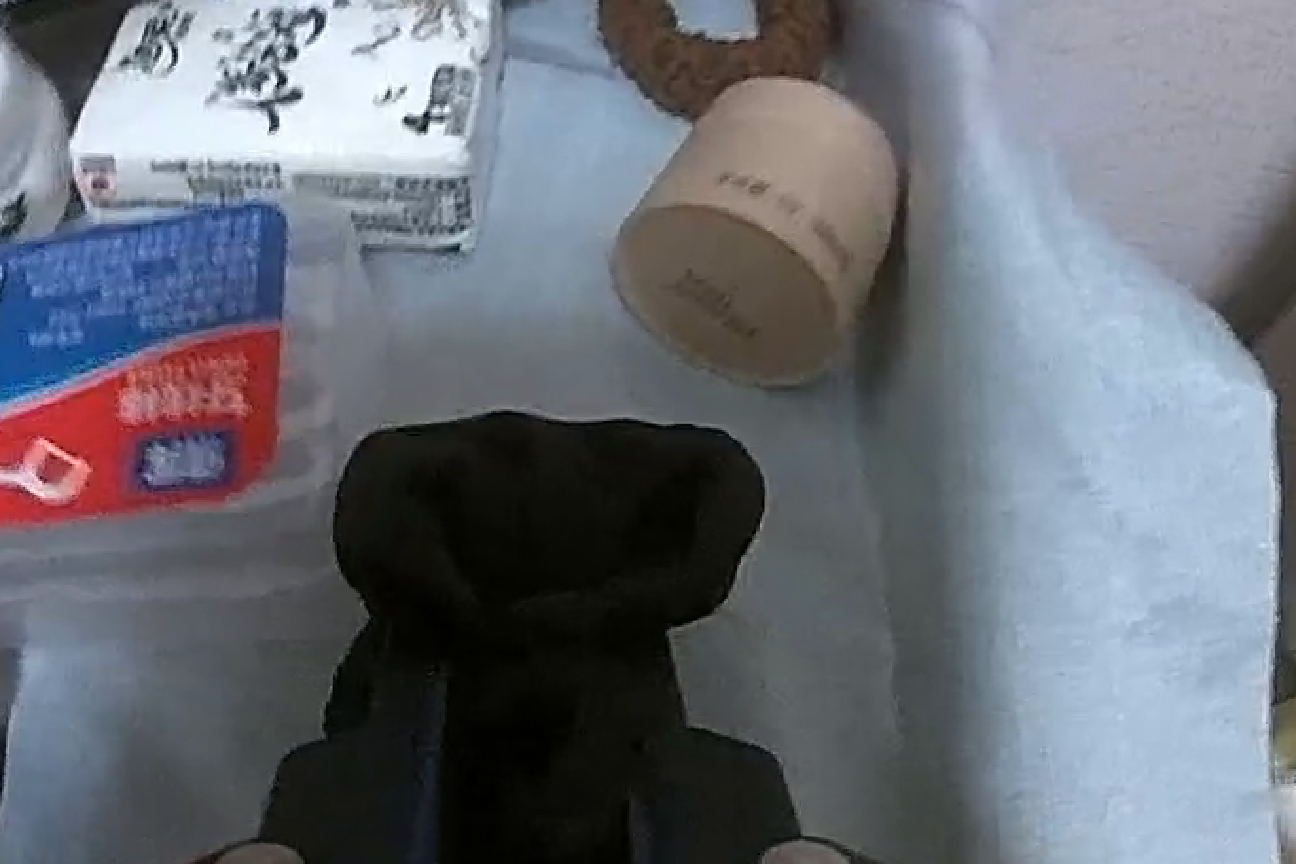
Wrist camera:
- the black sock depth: 112 millimeters
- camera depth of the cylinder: 143 millimeters
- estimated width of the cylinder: 32 millimeters
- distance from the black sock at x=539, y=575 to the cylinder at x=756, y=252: 54 millimeters
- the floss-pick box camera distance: 126 millimeters
